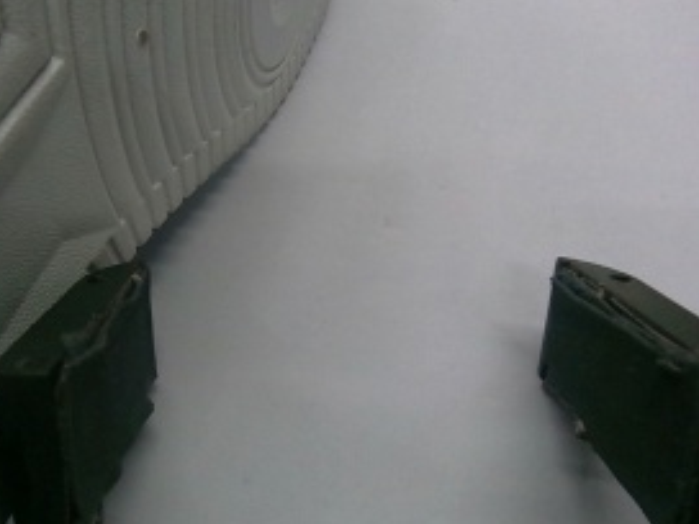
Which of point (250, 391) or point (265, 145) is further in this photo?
point (265, 145)

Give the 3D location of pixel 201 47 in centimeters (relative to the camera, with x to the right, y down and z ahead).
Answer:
(-2.7, -3.9, 9.9)

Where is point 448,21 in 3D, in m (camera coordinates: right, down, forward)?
(0.029, -0.072, 0.169)

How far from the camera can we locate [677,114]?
5.88 inches

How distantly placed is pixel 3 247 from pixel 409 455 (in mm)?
73

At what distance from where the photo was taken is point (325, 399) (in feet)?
0.340

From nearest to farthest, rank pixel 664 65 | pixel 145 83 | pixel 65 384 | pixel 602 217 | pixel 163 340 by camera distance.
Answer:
pixel 65 384
pixel 145 83
pixel 163 340
pixel 602 217
pixel 664 65

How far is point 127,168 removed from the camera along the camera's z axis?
89 mm

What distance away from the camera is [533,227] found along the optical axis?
0.420 ft

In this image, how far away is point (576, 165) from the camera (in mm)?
139

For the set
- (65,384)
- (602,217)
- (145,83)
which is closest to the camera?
(65,384)

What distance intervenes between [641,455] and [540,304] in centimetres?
4.7

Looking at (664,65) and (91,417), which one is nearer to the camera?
(91,417)

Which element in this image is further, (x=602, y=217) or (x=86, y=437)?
(x=602, y=217)

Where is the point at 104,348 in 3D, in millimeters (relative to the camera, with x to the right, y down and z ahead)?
(-30, 10, 65)

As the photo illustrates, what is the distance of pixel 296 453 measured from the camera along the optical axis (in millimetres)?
98

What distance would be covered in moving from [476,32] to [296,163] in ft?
0.238

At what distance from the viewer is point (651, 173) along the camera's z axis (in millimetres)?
138

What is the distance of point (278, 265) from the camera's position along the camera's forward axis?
0.119 m

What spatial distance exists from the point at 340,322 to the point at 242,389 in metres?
0.023

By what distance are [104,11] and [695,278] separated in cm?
12.2

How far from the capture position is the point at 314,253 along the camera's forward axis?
0.398 feet

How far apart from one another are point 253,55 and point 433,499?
0.312 ft
